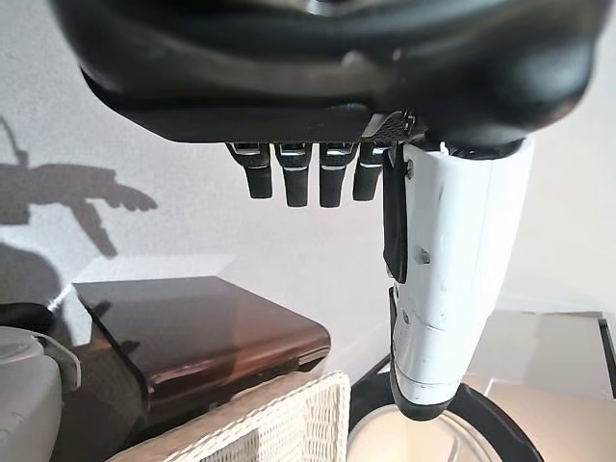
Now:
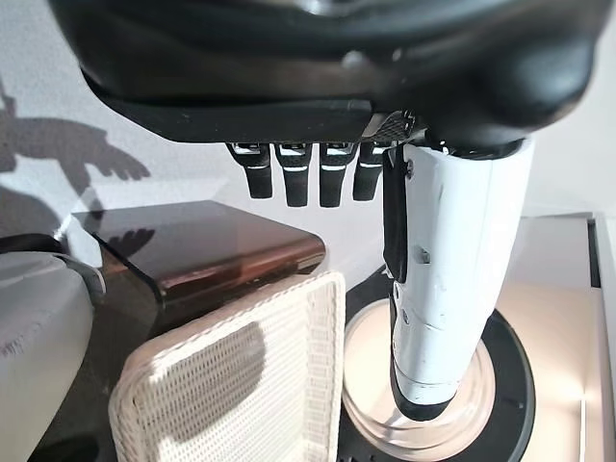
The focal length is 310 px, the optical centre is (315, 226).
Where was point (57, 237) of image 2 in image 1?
[51, 307]
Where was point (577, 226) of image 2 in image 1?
[588, 327]
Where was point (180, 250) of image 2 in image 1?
[175, 336]
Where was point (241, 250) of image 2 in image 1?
[238, 339]
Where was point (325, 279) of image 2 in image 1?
[328, 382]
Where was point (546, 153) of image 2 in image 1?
[550, 249]
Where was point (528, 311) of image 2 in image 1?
[548, 425]
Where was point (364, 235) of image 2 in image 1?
[367, 320]
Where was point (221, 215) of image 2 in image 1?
[223, 294]
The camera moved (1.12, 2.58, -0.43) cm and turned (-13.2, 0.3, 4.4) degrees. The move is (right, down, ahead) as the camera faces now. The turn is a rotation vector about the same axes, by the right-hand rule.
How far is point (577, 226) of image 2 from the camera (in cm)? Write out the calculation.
Match in image 1: (588, 327)
Lens distortion: small
With the camera's turn undone = (588, 327) rotated by (13.2, -0.3, -4.4) degrees = (579, 232)
Shift in y = 232 − 226 = 6 px, too small to triangulate
Depth by eye ≈ 112.5 cm
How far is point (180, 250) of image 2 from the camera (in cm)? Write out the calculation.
Match in image 1: (175, 336)
Lens distortion: small
With the camera's turn undone = (175, 336) rotated by (13.2, -0.3, -4.4) degrees = (187, 270)
Shift in y = 270 − 250 = 20 px
Pixels from centre = 270 − 226 = 44 px
Depth = (focal length × move down − pixels from centre × move ahead) / shift = (310 × 2.58 − 44 × (-0.43)) / 20 = (799.8 − (-18.92)) / 20 = 818.72 / 20 = 40.9 cm
